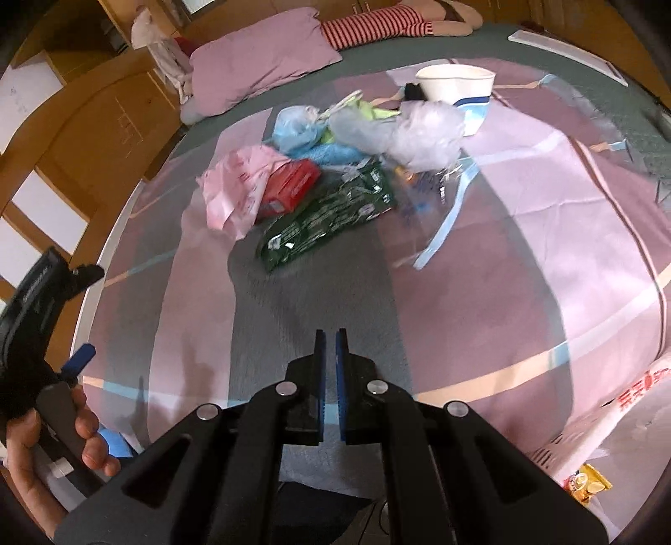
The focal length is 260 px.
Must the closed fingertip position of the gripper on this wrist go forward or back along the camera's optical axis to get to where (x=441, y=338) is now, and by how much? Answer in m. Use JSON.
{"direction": "forward", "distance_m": 0.031}

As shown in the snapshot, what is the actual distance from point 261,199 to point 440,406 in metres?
0.220

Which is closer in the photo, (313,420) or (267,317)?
(313,420)

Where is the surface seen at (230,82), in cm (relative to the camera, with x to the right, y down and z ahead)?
(-32.1, -59.7, 60.4)

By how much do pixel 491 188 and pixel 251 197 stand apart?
22.6cm

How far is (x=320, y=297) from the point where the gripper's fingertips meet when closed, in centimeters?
8.2

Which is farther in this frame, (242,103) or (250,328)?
(242,103)

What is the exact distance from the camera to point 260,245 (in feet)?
0.832

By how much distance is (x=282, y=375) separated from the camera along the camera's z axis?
7.23 inches

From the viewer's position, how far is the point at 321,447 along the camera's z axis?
151 mm

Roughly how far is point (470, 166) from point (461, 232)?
0.092 meters

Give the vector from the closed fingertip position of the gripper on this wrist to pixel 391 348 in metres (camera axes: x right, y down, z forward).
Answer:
(0.039, 0.017, 0.040)

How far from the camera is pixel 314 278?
0.723ft

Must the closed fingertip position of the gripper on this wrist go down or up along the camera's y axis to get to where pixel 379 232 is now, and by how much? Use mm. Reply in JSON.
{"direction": "up", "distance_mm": 71}

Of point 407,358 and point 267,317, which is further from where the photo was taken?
point 267,317

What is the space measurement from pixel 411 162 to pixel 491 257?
10.2cm

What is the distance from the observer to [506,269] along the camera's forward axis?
0.165 m

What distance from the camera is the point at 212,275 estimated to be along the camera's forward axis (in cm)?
26.8

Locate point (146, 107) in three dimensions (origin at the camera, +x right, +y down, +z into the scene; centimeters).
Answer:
(-65.1, -57.6, 58.2)

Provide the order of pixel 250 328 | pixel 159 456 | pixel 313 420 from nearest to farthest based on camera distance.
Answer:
pixel 159 456, pixel 313 420, pixel 250 328

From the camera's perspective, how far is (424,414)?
70 mm

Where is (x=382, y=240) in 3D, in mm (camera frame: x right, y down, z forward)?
(42, -26, 217)

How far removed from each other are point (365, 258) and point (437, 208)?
8.1 cm

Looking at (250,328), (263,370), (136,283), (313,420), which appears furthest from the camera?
(136,283)

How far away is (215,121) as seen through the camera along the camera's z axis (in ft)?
2.110

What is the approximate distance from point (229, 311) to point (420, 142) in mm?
231

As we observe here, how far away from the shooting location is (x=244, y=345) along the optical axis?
0.683ft
